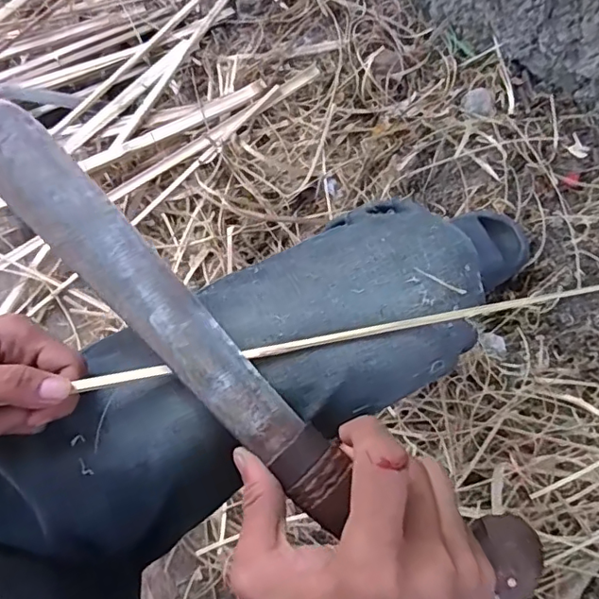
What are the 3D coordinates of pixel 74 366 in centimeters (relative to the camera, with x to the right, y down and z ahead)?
(-13.4, 4.0, 31.6)

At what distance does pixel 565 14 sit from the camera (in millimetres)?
850

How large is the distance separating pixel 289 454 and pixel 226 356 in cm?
6.1

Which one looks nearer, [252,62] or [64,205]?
[64,205]

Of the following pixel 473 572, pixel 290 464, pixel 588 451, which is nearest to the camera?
pixel 473 572

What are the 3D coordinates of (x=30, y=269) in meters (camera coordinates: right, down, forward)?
(-0.427, -0.047, 0.839)

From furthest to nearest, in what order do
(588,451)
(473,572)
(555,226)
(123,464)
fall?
1. (555,226)
2. (588,451)
3. (123,464)
4. (473,572)

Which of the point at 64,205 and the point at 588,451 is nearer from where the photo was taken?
the point at 64,205

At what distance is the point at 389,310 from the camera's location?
0.28 meters

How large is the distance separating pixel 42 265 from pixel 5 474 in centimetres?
56.9

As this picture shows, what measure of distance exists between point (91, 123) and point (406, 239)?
824 mm

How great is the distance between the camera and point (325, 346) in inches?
11.33

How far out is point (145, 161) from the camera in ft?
3.02

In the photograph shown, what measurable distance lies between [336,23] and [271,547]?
3.140ft

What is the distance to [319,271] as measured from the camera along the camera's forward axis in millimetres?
294

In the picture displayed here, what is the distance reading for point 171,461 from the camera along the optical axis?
1.045 ft

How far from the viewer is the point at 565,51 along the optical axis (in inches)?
34.79

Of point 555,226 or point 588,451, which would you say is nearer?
point 588,451

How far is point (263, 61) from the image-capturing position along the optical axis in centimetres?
97.9

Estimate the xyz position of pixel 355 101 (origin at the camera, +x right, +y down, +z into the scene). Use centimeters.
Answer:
(9.8, -34.8, 94.5)

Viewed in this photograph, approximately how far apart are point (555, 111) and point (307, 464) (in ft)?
2.77

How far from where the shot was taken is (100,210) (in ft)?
0.98

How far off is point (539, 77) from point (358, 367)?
0.87 meters
